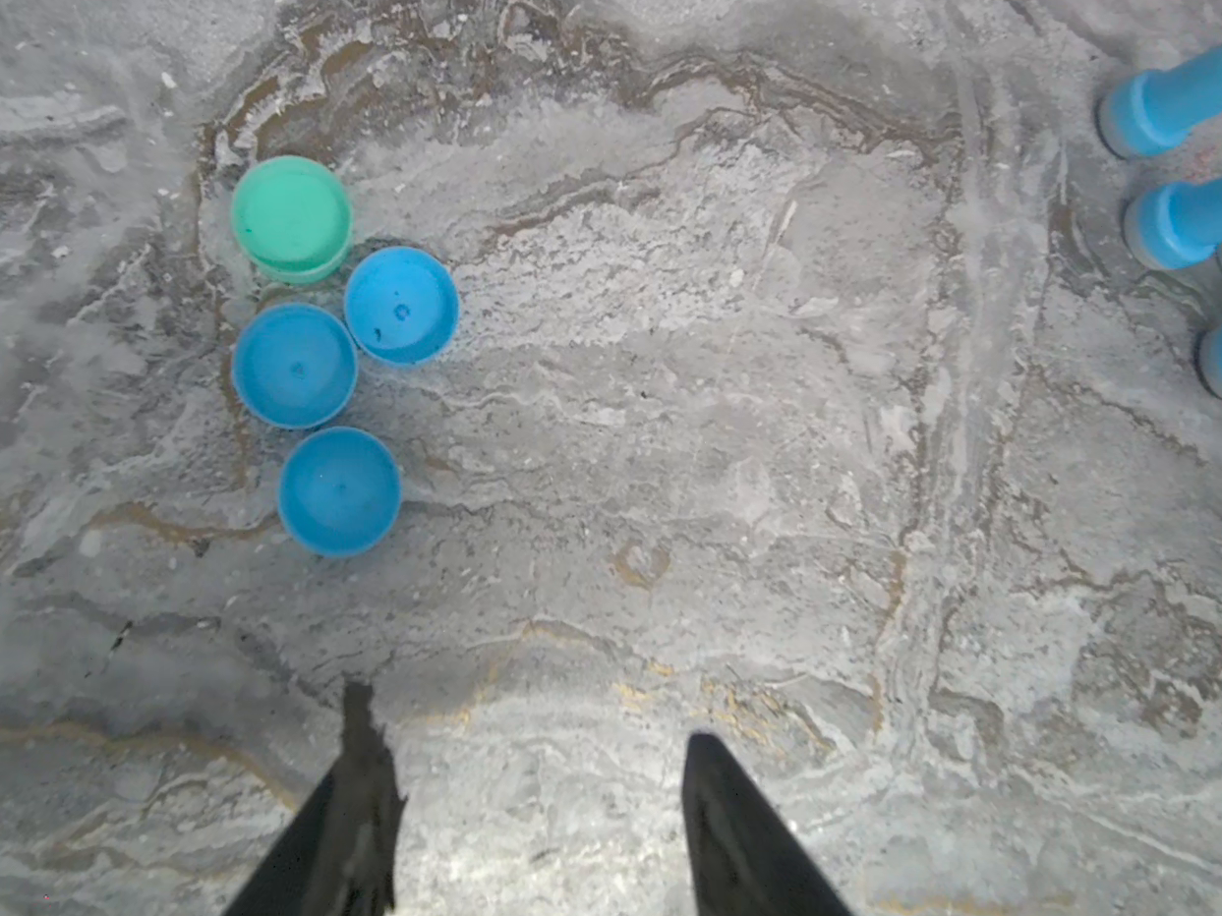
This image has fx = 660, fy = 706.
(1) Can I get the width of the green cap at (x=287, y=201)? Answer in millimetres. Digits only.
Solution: 26
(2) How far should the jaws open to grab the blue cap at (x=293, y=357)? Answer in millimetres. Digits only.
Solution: 26
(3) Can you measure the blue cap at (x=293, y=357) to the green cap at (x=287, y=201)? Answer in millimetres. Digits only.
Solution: 34
